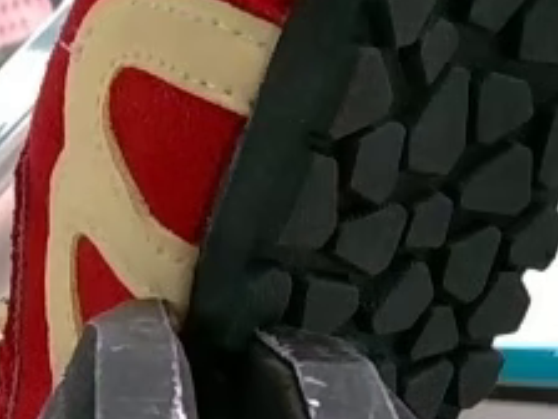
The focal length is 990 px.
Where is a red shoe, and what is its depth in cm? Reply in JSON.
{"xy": [335, 53], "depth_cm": 9.3}
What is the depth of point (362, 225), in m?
0.105
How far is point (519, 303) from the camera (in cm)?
12.9
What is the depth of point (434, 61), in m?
0.099
